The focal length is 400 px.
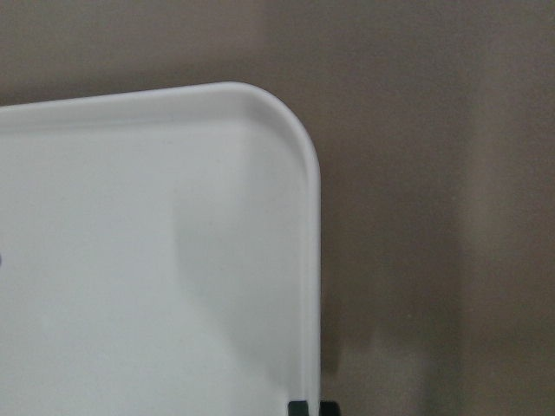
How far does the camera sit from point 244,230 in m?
0.158

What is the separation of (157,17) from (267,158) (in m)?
0.092

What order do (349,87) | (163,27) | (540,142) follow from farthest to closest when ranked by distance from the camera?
(163,27)
(349,87)
(540,142)

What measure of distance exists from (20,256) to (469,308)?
0.198 m

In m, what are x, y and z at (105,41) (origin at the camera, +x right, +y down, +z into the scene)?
(-0.087, -0.083, 0.202)

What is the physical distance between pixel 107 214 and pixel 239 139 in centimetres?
6.8

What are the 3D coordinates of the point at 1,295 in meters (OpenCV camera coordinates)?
(-0.134, 0.043, 0.194)

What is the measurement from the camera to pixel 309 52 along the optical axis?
0.524ft

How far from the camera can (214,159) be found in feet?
0.532

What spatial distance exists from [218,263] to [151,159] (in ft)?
0.174

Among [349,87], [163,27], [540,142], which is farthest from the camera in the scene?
[163,27]

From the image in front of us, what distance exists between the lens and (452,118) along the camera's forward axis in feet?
0.467

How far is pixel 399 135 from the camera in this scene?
150mm

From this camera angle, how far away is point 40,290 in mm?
185

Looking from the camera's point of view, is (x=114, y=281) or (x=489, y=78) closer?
(x=489, y=78)

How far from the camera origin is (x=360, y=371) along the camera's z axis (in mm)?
170

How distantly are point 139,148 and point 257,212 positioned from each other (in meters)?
0.060

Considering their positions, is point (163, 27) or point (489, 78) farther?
point (163, 27)

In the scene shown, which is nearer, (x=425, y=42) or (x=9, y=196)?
(x=425, y=42)

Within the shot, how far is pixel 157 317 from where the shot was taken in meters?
0.167

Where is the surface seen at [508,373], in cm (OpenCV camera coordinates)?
(8.5, 6.2, 14.7)

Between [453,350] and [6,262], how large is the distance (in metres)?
0.204

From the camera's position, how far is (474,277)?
5.80 inches
